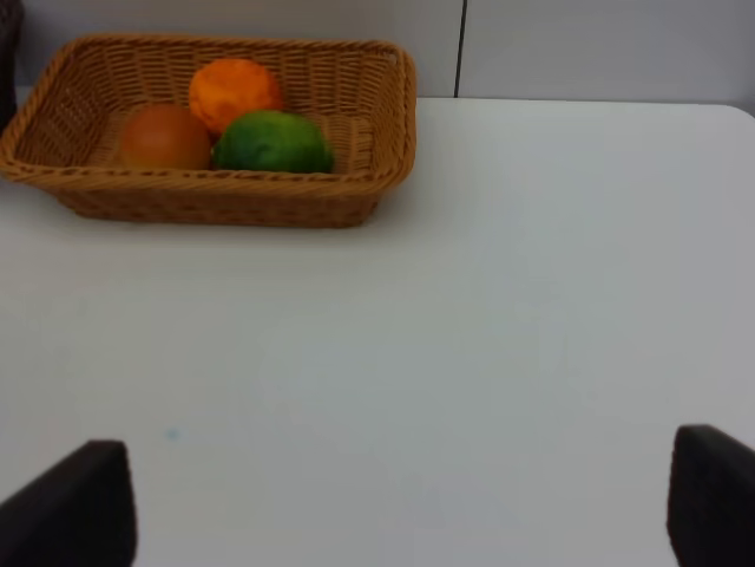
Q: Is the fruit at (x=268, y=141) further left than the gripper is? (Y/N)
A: Y.
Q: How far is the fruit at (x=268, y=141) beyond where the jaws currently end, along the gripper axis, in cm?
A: 41.8 centimetres.
